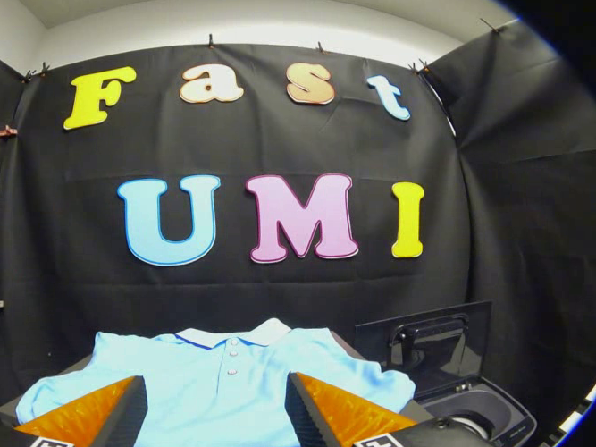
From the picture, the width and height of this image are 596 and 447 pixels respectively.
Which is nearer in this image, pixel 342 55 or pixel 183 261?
pixel 183 261

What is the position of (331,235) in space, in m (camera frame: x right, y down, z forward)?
(0.112, 0.042, 0.954)

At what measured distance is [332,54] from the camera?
111.2 centimetres

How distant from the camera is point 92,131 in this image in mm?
777

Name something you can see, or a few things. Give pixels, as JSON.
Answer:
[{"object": "washing machine", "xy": [489, 413]}, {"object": "light blue polo shirt", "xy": [220, 387]}]

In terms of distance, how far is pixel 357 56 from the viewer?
1.151 m

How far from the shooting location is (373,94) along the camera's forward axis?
1.114 m

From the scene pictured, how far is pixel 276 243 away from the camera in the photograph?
904mm

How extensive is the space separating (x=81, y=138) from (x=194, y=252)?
61.4 centimetres

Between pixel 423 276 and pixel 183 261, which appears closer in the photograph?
pixel 183 261

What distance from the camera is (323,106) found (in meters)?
1.037

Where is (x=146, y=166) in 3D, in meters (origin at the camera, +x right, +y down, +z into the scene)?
(-0.459, -0.220, 0.822)

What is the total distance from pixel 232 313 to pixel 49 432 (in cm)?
83.4

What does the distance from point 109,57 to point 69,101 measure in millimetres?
286

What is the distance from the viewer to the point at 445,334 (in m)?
0.509

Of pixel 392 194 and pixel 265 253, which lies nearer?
pixel 265 253

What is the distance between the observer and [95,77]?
0.802 metres

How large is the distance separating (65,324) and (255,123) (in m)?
1.008
